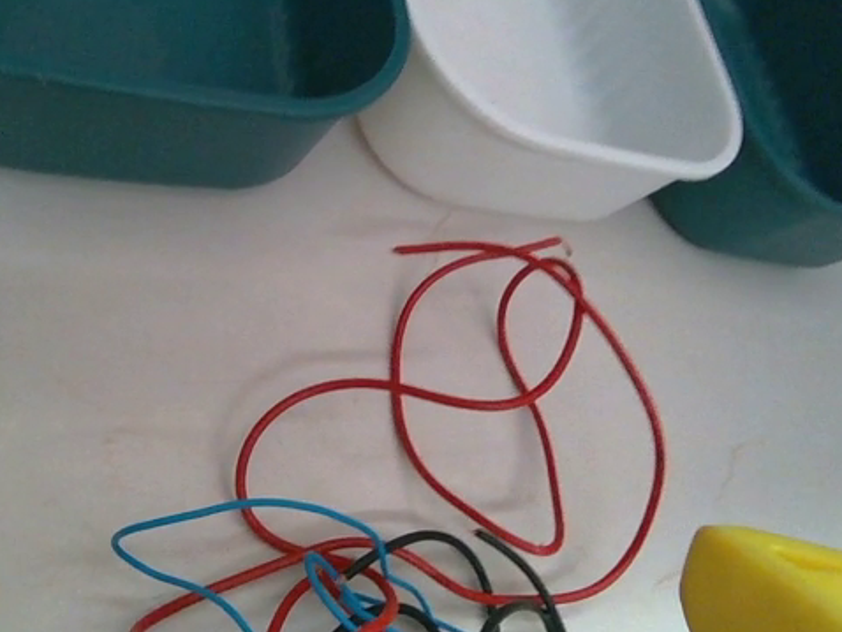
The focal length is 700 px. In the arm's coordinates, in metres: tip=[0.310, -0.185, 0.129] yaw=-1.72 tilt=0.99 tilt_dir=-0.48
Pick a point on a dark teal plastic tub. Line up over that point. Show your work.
Dark teal plastic tub: at (148, 34)
Where the gripper would land: (154, 609)
Error right in the image ~ -0.024 m
Error up in the image ~ 0.198 m
Image right, in the arm's axes = (cos(yaw), sin(yaw)) = (cos(-1.72), sin(-1.72)) = (-0.149, -0.989)
Image up, in the arm's axes = (-sin(yaw), cos(yaw)) = (0.989, -0.149)
Move = error right * image right + error up * image up = -0.024 * (-0.149, -0.989) + 0.198 * (0.989, -0.149) = (0.199, -0.006) m
Target = tip + move = (0.310, -0.185) + (0.199, -0.006) = (0.509, -0.191) m
Length of the move = sqrt(0.199**2 + (-0.006)**2) = 0.199 m
Lined up before the move (within 0.02 m)? 0.199 >= 0.02, so no
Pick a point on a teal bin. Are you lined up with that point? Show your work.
Teal bin: at (798, 201)
Where the gripper would land: (154, 609)
Error right in the image ~ 0.244 m
Error up in the image ~ 0.160 m
Image right, in the arm's axes = (cos(yaw), sin(yaw)) = (cos(-1.72), sin(-1.72)) = (-0.149, -0.989)
Image up, in the arm's axes = (-sin(yaw), cos(yaw)) = (0.989, -0.149)
Move = error right * image right + error up * image up = 0.244 * (-0.149, -0.989) + 0.160 * (0.989, -0.149) = (0.122, -0.265) m
Target = tip + move = (0.310, -0.185) + (0.122, -0.265) = (0.432, -0.450) m
Length of the move = sqrt(0.122**2 + (-0.265)**2) = 0.292 m
Lined up (within 0.02 m)? 0.292 >= 0.02, so no
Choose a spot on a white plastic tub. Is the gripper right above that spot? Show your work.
White plastic tub: at (562, 88)
Where the gripper would land: (154, 609)
Error right in the image ~ 0.181 m
Error up in the image ~ 0.247 m
Image right, in the arm's axes = (cos(yaw), sin(yaw)) = (cos(-1.72), sin(-1.72)) = (-0.149, -0.989)
Image up, in the arm's axes = (-sin(yaw), cos(yaw)) = (0.989, -0.149)
Move = error right * image right + error up * image up = 0.181 * (-0.149, -0.989) + 0.247 * (0.989, -0.149) = (0.217, -0.216) m
Target = tip + move = (0.310, -0.185) + (0.217, -0.216) = (0.527, -0.401) m
Length of the move = sqrt(0.217**2 + (-0.216)**2) = 0.306 m
Lined up (within 0.02 m)? 0.306 >= 0.02, so no
